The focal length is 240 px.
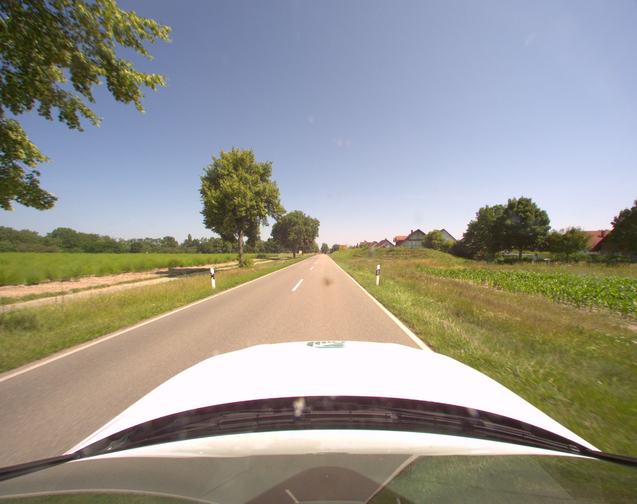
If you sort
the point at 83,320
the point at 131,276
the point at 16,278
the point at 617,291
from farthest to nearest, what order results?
the point at 131,276, the point at 16,278, the point at 617,291, the point at 83,320

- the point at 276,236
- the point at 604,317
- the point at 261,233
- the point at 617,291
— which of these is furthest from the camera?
the point at 276,236

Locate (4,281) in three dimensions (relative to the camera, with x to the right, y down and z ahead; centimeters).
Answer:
(-1728, 167, 1293)

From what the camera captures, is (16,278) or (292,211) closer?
(16,278)

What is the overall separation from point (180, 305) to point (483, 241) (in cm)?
5117

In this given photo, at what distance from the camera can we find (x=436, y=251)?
1840 inches

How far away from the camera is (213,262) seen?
34372mm

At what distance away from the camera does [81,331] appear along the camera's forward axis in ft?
15.0

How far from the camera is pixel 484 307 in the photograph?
6158mm

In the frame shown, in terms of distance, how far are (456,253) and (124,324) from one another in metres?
57.8

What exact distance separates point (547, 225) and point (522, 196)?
6.01 meters

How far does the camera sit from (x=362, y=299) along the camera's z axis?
7.63 meters

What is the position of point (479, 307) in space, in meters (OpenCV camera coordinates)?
(3.91, 1.40, 5.96)

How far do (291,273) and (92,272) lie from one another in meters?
14.3

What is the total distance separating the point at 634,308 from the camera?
22.5ft

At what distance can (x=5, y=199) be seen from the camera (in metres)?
4.63

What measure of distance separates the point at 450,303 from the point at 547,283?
901 cm

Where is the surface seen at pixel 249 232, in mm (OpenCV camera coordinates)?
(-7216, -1753, 23337)

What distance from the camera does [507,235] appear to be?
38338 mm

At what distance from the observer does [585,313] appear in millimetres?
6770

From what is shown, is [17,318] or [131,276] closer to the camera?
[17,318]

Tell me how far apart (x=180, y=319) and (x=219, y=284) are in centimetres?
678

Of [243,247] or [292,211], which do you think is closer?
[243,247]
